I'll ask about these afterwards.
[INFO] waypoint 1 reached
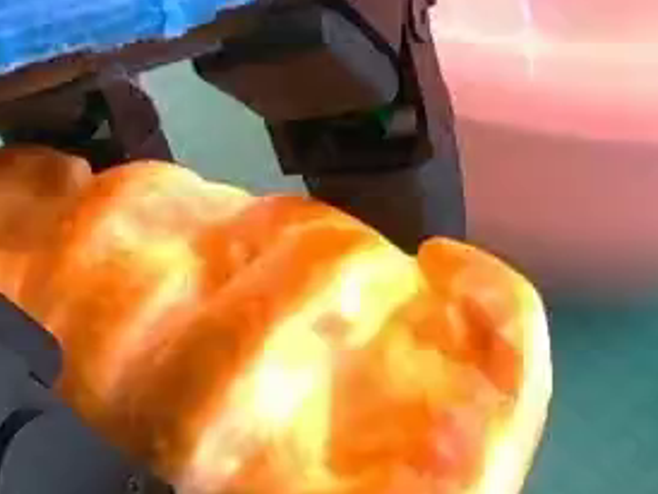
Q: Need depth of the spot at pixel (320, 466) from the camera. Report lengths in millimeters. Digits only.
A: 106
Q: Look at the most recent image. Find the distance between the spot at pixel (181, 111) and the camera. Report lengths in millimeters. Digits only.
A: 351
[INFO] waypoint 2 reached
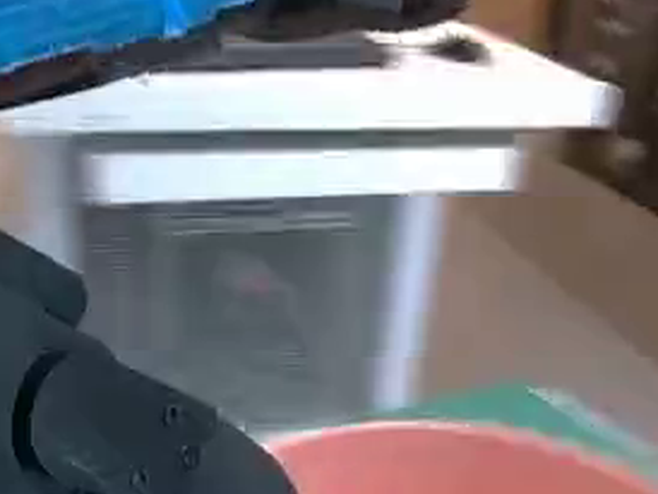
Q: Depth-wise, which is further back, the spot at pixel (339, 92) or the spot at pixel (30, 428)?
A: spot at pixel (339, 92)
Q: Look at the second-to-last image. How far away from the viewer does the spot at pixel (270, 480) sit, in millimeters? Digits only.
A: 104
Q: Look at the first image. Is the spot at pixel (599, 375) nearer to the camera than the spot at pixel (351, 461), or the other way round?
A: spot at pixel (351, 461)
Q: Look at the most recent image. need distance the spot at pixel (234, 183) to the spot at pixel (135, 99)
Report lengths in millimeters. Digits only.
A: 150
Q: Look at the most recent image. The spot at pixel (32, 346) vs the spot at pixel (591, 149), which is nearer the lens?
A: spot at pixel (32, 346)
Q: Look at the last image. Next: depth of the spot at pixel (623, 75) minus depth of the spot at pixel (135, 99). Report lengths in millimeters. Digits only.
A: 2121
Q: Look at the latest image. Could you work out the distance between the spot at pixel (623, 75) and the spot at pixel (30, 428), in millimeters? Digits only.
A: 3222
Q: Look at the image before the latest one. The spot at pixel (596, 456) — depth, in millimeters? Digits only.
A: 230
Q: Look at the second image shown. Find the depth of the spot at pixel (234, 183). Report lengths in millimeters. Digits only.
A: 1067
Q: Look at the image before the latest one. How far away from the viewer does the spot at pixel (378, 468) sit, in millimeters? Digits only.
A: 104
